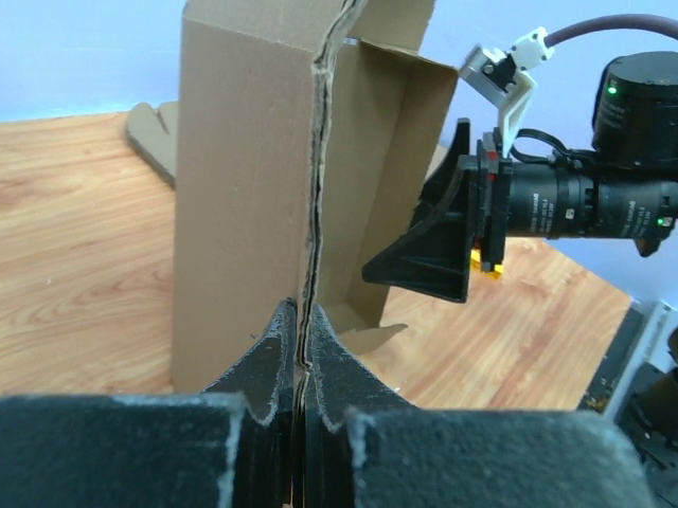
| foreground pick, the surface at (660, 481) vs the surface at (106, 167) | The surface at (660, 481) |
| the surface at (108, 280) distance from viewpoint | 416 mm |
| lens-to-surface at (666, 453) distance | 480 mm |
